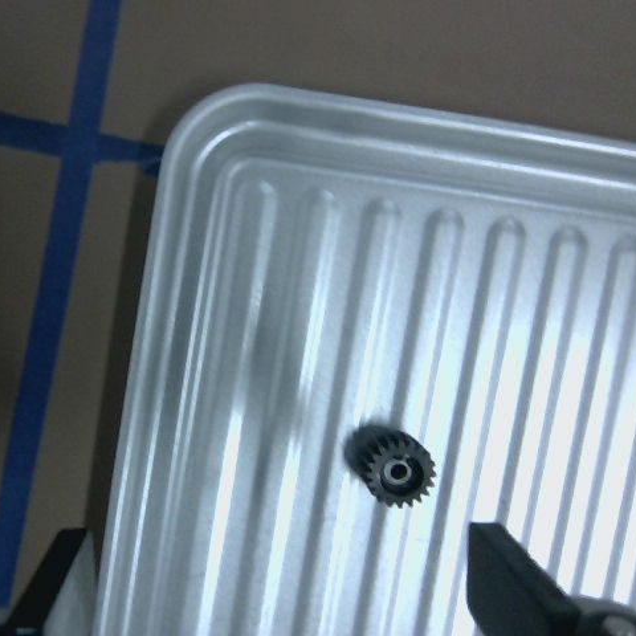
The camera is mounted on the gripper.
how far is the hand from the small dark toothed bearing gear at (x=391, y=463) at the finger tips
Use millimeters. Around 51 millimeters
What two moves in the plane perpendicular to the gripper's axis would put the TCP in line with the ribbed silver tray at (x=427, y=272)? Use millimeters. 51 millimeters right, then 68 millimeters up
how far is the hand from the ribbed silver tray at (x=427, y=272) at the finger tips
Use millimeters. Around 96 millimeters
